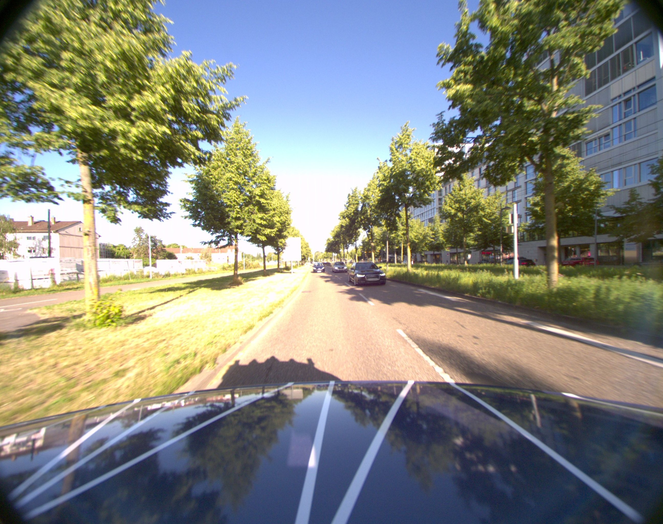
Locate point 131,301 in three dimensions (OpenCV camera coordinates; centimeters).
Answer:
(-915, 169, 1060)

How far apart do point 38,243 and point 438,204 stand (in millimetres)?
102431

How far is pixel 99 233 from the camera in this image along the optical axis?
60.3 m

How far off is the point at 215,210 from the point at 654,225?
35543 mm

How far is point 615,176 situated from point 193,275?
5710cm

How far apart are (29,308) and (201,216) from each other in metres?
8.95

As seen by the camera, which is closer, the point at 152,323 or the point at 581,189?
the point at 152,323

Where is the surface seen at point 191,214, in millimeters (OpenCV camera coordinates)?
(-9248, -3268, 15224)

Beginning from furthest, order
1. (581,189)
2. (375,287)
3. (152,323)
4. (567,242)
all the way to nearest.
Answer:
(567,242), (581,189), (375,287), (152,323)

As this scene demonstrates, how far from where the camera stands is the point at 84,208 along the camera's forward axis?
5.58 m

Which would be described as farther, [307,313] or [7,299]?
[7,299]

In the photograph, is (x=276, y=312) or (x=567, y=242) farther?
(x=567, y=242)

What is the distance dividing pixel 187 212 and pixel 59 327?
10.1 m

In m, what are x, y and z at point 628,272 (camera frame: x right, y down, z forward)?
(15.82, 0.42, 12.47)

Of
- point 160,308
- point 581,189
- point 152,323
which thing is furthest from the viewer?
point 581,189

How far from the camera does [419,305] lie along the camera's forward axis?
324 inches

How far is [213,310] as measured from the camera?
329 inches

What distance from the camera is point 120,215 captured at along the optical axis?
23.8 ft

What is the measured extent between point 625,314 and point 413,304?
480 centimetres

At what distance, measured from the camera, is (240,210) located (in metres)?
14.6

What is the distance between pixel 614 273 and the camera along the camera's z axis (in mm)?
12118

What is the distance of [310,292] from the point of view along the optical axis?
43.1 ft

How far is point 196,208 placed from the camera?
14291 mm
